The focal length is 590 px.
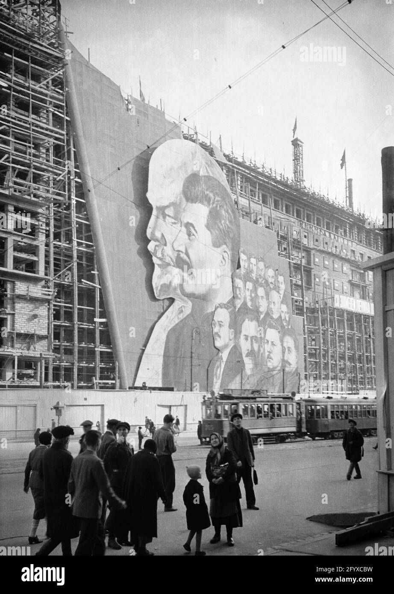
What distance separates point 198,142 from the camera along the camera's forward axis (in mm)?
52469

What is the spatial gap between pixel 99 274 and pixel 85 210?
16.0ft

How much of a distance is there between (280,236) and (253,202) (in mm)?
4713

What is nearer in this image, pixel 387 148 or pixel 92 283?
pixel 387 148

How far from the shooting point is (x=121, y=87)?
139 ft

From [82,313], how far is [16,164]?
10616 mm

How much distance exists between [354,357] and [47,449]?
66830mm

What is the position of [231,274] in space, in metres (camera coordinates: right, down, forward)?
(2.83, -1.82, 47.75)

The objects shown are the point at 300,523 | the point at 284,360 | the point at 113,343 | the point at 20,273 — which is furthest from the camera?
the point at 284,360

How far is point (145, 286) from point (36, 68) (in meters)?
15.3

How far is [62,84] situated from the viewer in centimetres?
3816

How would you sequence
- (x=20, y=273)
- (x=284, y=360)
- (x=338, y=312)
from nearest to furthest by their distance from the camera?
(x=20, y=273) < (x=284, y=360) < (x=338, y=312)

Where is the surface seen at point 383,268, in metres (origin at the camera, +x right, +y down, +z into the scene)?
(2.79, -0.42, 8.75)

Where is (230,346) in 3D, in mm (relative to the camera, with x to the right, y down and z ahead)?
(2666, 3973, 47281)

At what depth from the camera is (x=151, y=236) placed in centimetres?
4094

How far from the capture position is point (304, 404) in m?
31.8

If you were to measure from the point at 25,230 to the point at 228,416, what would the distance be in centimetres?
1558

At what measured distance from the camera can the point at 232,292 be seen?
47812 millimetres

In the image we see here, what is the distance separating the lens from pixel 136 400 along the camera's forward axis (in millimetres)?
36656

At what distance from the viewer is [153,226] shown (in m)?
41.0

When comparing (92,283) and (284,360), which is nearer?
(92,283)

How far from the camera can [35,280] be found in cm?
3341

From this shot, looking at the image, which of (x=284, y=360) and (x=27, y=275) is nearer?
(x=27, y=275)
